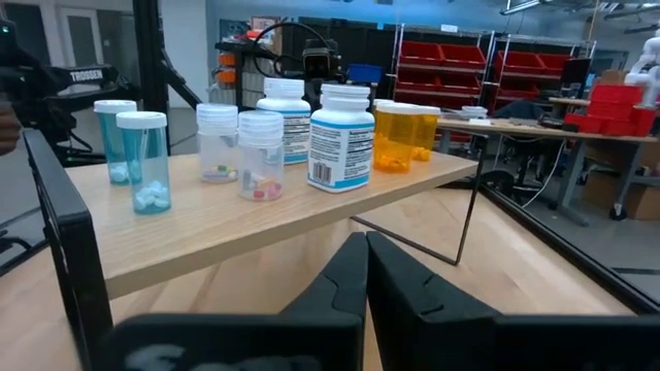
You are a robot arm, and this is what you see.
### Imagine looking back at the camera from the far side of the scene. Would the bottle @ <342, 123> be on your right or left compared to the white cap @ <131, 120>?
Left.

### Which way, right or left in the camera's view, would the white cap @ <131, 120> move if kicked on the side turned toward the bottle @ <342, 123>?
Left.

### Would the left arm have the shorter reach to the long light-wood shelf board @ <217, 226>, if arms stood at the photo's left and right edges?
Yes.

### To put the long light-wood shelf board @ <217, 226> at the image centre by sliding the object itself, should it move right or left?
Right.

